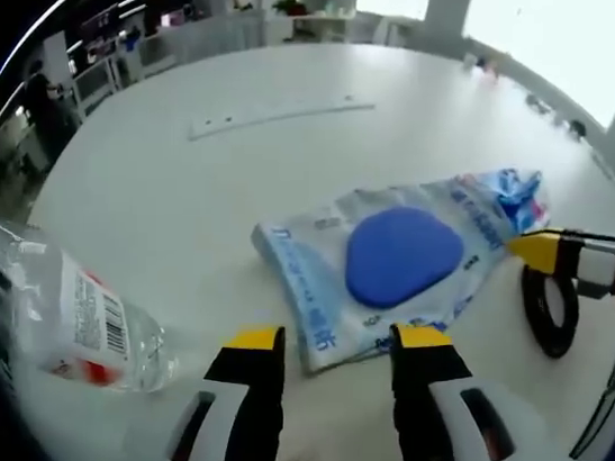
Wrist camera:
Question: I'd like the distance from the camera to the point at (192, 285).
A: 312 mm
B: 173 mm
Answer: B

Question: Tell me the distance from the viewpoint to the point at (265, 294).
A: 91 mm
B: 170 mm
Answer: B

Question: So how far away from us is the point at (368, 220) in this picture?
A: 363 mm
B: 1274 mm
C: 194 mm
D: 680 mm
Answer: C

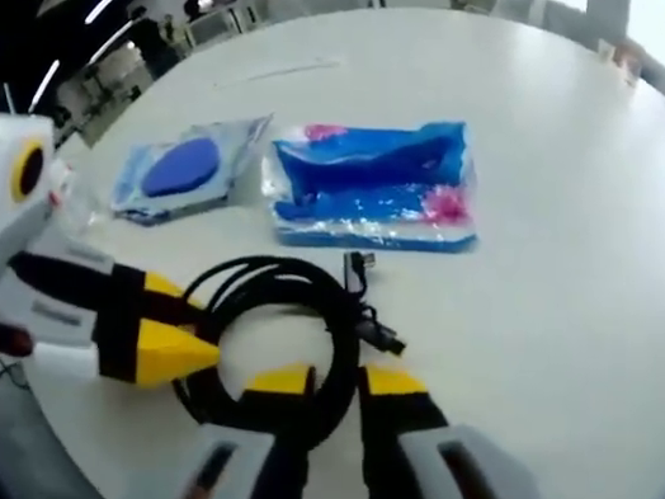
Question: I'd like the distance from the camera to the point at (230, 418).
A: 131 mm
B: 63 mm
C: 31 mm
Answer: B

Question: Tell me the distance from the viewpoint to the point at (401, 155).
A: 54 mm
B: 110 mm
C: 156 mm
D: 77 mm
Answer: C

Question: So how far away from us is the point at (264, 164) in this picture?
A: 170 mm
B: 340 mm
C: 85 mm
D: 680 mm
Answer: A

